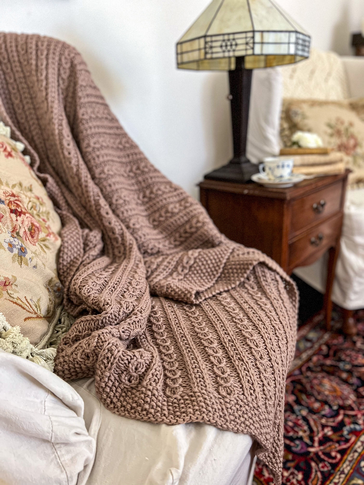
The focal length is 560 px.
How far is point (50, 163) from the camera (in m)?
1.376
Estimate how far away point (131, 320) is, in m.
1.118
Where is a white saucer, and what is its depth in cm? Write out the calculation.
Location: (278, 182)
Edge pixels: (253, 181), (304, 179)
Size in the image = √((304 − 253)² + (181 − 179)²) = 51 px
Actual size ≈ 14.2 cm
Depth = focal length × actual size ÷ size in the image = 560 × 14.2 ÷ 51 = 155.9 cm
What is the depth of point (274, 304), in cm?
123.4
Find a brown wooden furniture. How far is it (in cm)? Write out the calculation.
Location: (283, 221)
Edge pixels: (200, 190), (339, 241)
Size in the image = √((339 − 200)² + (241 − 190)²) = 148 px
Actual size ≈ 42.5 cm
Depth = focal length × actual size ÷ size in the image = 560 × 42.5 ÷ 148 = 160.8 cm
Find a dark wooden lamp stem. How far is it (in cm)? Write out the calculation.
Location: (238, 127)
Edge pixels: (235, 181), (242, 56)
Size in the image = √((242 − 235)² + (181 − 56)²) = 125 px
Actual size ≈ 36.1 cm
Depth = focal length × actual size ÷ size in the image = 560 × 36.1 ÷ 125 = 161.7 cm
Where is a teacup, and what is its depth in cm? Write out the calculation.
Location: (276, 168)
Edge pixels: (259, 170), (292, 166)
Size in the image = √((292 − 259)² + (170 − 166)²) = 33 px
Actual size ≈ 9.3 cm
Depth = focal length × actual size ÷ size in the image = 560 × 9.3 ÷ 33 = 157.8 cm
